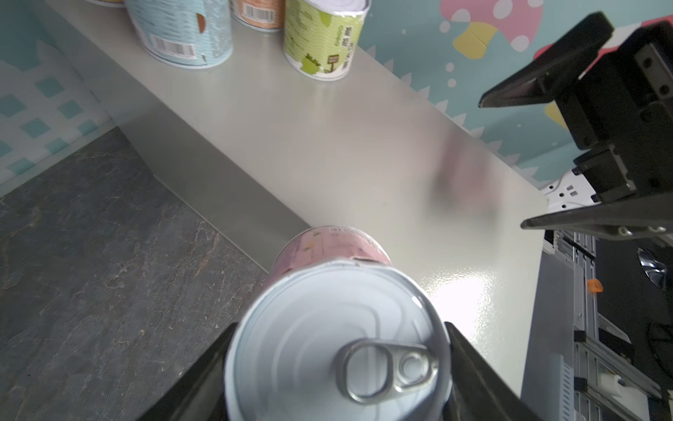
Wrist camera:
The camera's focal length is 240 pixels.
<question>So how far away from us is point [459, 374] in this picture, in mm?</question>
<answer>Approximately 73 mm.</answer>
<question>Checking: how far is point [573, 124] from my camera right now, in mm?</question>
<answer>Point [573, 124] sits about 201 mm away.</answer>
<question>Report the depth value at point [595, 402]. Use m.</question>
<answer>0.578 m, roughly.</answer>
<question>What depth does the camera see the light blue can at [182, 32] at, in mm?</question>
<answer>About 178 mm from the camera.</answer>
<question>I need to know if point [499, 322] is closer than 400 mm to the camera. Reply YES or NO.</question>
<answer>YES</answer>
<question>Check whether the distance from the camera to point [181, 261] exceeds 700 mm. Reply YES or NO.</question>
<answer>NO</answer>
